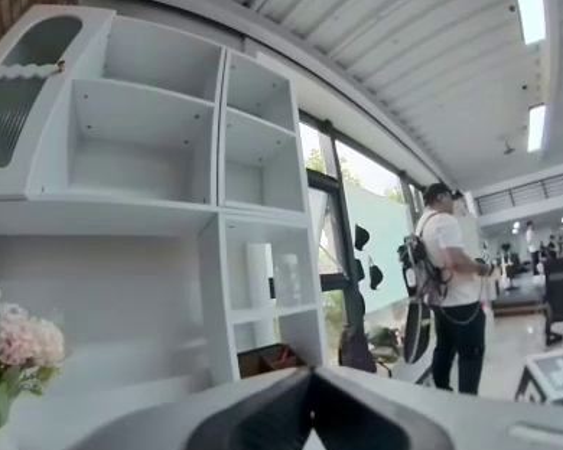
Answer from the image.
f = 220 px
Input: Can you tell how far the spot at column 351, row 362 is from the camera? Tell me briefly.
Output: Close to 1.13 m.
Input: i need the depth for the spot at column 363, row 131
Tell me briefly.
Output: The camera is 2.07 m from the spot at column 363, row 131.
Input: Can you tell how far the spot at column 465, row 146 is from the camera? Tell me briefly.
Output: It's 2.52 m away.
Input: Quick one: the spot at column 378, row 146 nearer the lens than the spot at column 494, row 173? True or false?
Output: true
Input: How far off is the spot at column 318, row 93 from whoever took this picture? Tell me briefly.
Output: It's roughly 1.63 m from the lens.
